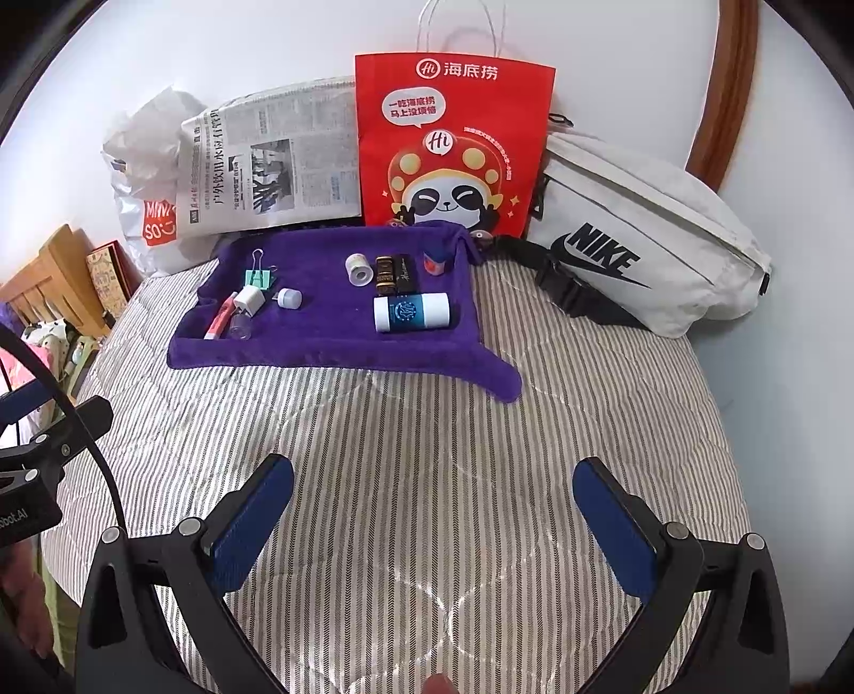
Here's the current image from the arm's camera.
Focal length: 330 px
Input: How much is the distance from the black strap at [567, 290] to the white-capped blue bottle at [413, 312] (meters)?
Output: 0.187
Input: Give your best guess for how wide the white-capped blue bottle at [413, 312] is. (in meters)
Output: 0.036
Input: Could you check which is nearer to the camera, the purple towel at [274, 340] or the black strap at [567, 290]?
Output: purple towel
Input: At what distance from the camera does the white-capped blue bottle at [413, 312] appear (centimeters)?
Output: 31.7
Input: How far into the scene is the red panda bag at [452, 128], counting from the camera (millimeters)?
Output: 318
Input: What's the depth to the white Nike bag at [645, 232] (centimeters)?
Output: 29.8
